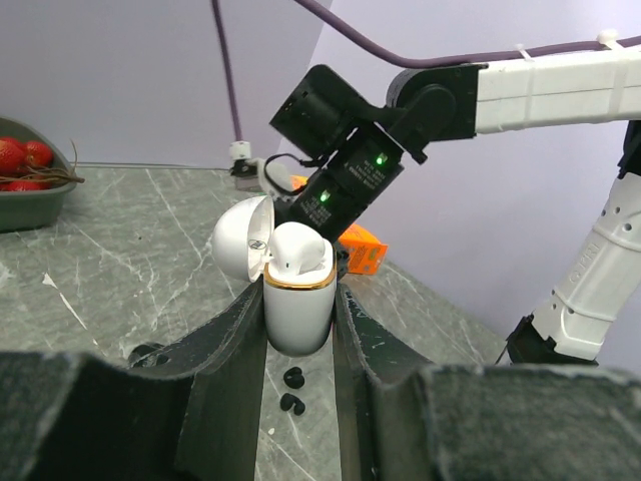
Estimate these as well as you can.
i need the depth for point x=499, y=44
Looks like 70.6 cm.
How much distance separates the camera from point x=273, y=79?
91.7 cm or so.
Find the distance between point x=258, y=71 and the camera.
It's about 87.6 cm away.
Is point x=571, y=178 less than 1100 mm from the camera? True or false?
true
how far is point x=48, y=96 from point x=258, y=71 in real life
41.9 cm
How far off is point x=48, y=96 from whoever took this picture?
It's 62.8 cm away.
